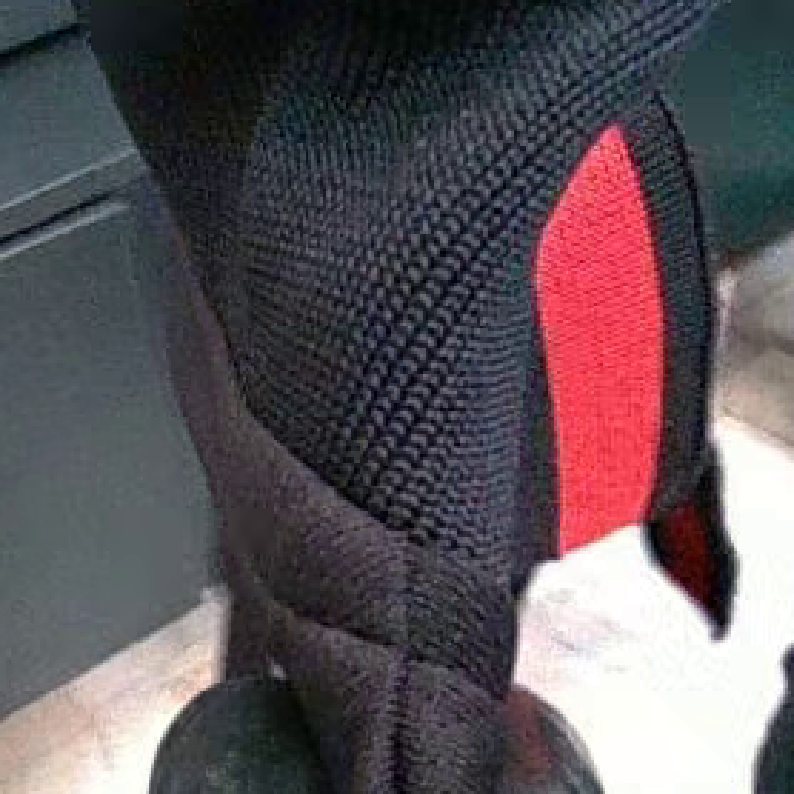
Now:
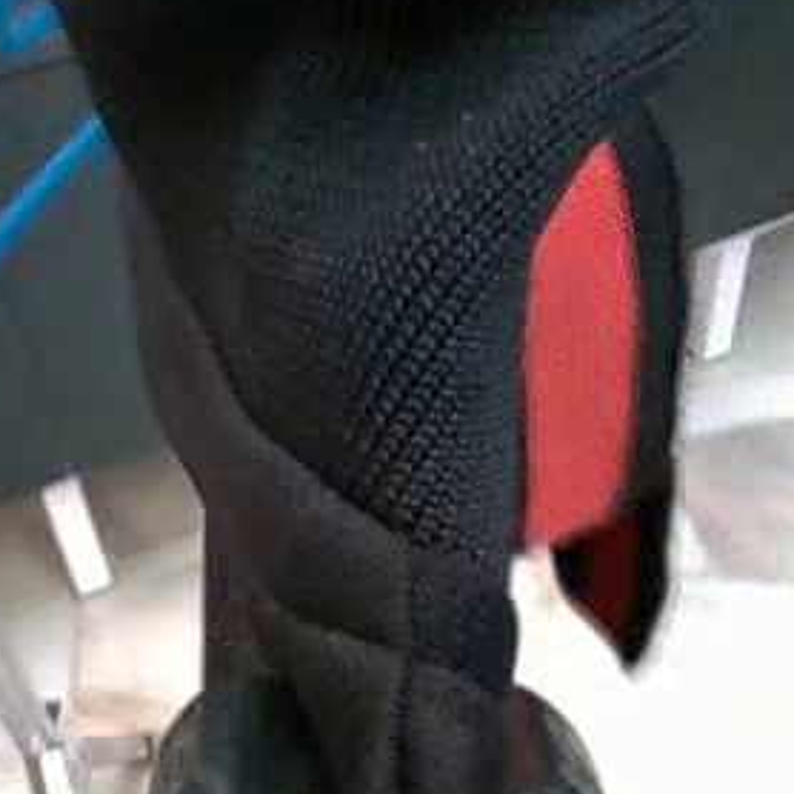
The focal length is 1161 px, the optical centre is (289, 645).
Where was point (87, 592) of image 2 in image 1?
out of view
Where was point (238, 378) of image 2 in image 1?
on the gripper
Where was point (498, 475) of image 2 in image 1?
on the gripper
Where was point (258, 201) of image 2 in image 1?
on the gripper
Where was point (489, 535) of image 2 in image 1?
on the gripper
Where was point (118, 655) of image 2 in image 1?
out of view
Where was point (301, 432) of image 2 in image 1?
on the gripper
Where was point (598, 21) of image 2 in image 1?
on the gripper
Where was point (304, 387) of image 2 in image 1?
on the gripper
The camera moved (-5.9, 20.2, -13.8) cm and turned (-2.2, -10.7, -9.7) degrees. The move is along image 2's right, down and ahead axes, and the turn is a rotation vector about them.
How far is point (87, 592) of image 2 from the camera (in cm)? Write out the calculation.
Same point in image 1: out of view, so can't triangulate
Estimated depth ≈ 111.6 cm
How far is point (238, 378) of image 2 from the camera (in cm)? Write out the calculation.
Same point in image 1: it moves with the camera, so can't triangulate
Estimated depth ≈ 7.4 cm
